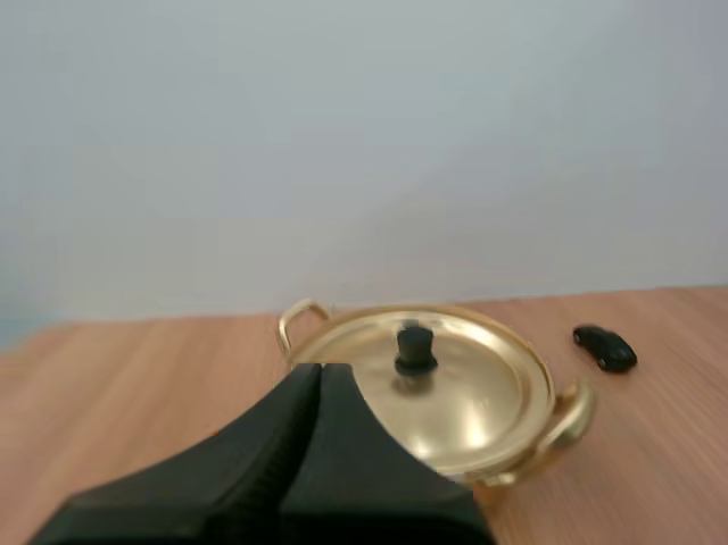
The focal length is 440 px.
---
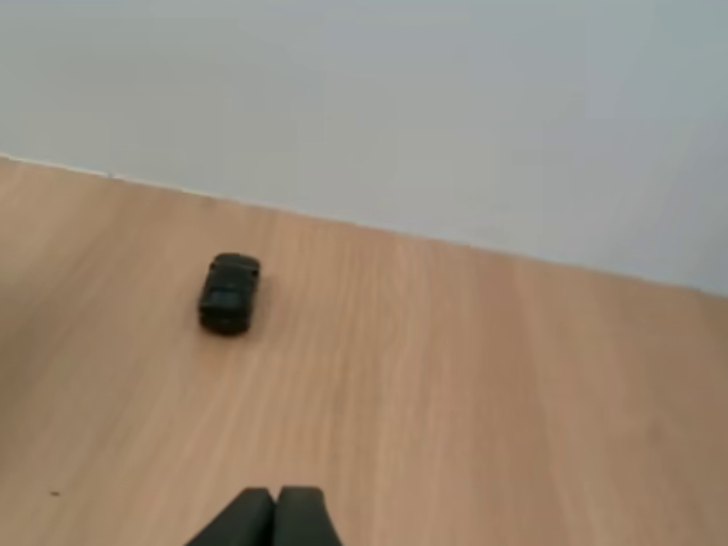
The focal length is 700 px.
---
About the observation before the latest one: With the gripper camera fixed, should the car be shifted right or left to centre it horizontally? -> left
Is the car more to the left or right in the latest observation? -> left
